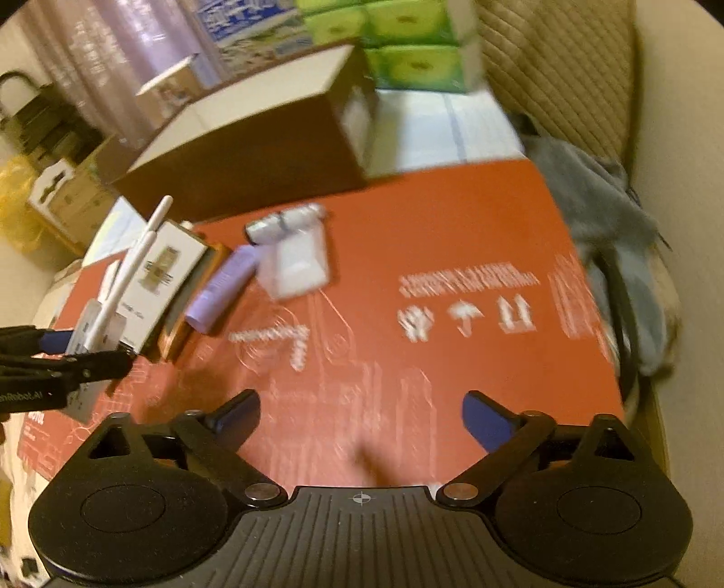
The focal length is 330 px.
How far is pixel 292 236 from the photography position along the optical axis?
1.067 ft

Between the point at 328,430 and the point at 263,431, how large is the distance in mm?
53

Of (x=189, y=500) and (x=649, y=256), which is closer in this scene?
(x=189, y=500)

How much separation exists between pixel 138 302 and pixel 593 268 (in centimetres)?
45.3

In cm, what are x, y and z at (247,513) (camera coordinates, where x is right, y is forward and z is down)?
(-2.0, 5.0, 3.6)

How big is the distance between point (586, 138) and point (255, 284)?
779mm

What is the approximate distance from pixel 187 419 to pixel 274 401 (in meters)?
0.167

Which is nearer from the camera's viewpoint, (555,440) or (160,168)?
(555,440)

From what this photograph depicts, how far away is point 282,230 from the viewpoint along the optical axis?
0.334 metres

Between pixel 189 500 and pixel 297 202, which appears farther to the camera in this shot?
pixel 297 202

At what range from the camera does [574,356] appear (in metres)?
0.196

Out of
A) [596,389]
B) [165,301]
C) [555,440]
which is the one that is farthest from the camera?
[165,301]

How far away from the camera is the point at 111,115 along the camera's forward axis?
1300 mm

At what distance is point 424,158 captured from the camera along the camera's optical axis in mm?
352

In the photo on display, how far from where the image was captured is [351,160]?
1.054ft

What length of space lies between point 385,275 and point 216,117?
1.638 ft

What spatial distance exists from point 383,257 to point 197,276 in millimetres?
199

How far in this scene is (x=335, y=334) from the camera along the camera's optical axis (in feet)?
0.868

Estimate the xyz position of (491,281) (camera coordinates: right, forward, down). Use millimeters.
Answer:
(100, 247, -24)

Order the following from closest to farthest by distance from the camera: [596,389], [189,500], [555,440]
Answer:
[189,500] → [555,440] → [596,389]

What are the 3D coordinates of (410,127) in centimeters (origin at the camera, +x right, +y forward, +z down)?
(6.5, 39.6, -24.5)

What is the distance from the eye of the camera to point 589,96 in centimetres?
50.2

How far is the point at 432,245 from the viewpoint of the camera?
0.283 m
